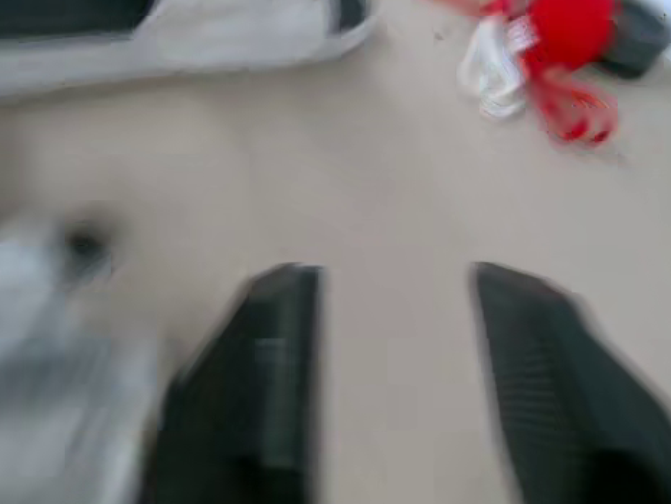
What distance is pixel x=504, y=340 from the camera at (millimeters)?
85 mm
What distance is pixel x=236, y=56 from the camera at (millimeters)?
278 mm
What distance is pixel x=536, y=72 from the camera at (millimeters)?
369 mm
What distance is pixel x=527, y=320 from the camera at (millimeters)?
76 mm
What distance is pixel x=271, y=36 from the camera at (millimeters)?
279 mm
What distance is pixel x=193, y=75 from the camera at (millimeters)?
286 mm
